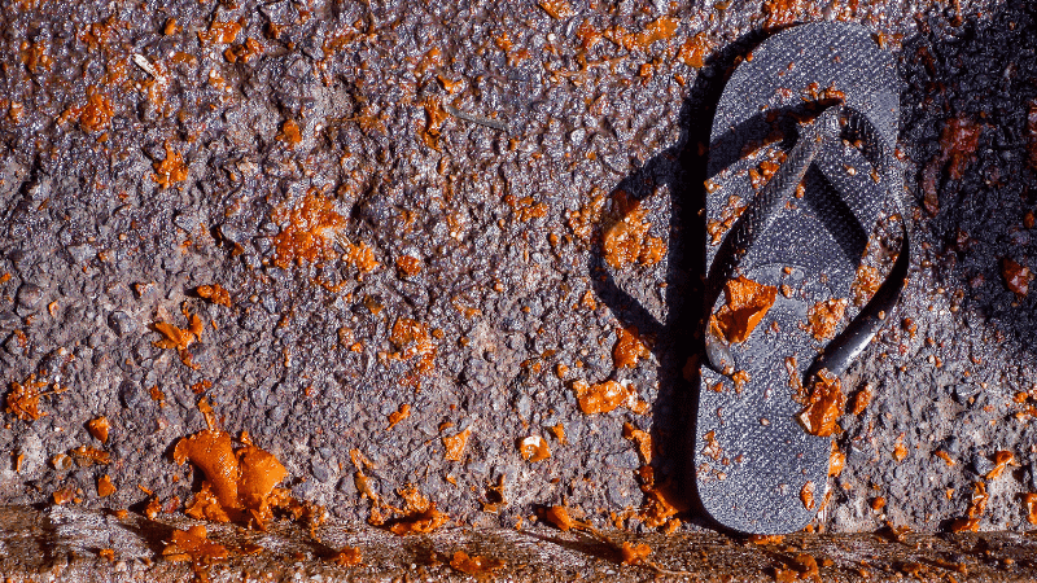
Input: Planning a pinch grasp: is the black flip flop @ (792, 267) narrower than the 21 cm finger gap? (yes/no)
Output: yes
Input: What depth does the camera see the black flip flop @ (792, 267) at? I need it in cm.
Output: 38.2 cm
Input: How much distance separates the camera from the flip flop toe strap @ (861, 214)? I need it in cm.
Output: 37.3 cm
